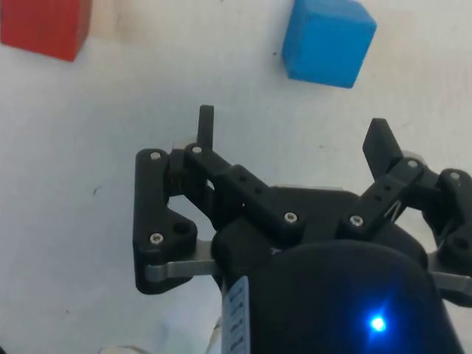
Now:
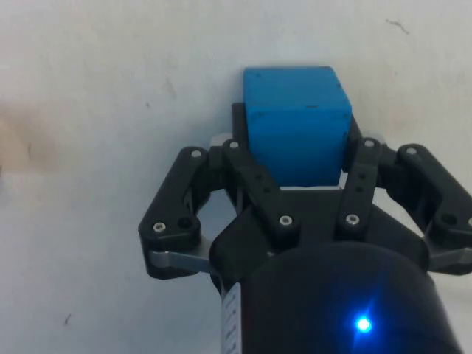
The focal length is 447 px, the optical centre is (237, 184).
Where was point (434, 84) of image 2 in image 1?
[435, 30]
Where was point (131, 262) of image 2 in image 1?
[167, 143]
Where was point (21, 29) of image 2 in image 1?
out of view
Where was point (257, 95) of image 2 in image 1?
[316, 0]
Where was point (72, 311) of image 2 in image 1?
[104, 182]
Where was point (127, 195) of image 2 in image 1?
[181, 79]
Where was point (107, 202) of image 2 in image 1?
[163, 82]
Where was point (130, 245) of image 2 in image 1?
[170, 127]
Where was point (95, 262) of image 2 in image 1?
[137, 137]
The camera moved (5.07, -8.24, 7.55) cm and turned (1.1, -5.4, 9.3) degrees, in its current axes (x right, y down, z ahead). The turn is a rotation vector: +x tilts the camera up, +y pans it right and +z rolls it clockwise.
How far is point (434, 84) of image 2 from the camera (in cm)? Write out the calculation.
Same point in image 1: (435, 30)
Lens distortion: small
Corrected for the turn = (435, 30) rotated by (-1.1, 5.4, -9.3) degrees = (457, -2)
Parallax in y = -2 - 84 = -86 px
Pixels from centre = -2 - 184 = -186 px
Depth = (focal length * move down - pixels from centre * move ahead) / parallax = (447 * (-8.24) - (-186) * 7.55) / (-86) = (-3683.28 - (-1404.3)) / (-86) = -2278.98 / (-86) = 26.5 cm
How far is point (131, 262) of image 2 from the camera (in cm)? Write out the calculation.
Same point in image 1: (167, 143)
Lens distortion: small
Corrected for the turn = (167, 143) rotated by (-1.1, 5.4, -9.3) degrees = (205, 160)
Parallax in y = 160 - 262 = -102 px
Pixels from centre = 160 - 184 = -24 px
Depth = (focal length * move down - pixels from centre * move ahead) / parallax = (447 * (-8.24) - (-24) * 7.55) / (-102) = (-3683.28 - (-181.2)) / (-102) = -3502.08 / (-102) = 34.3 cm
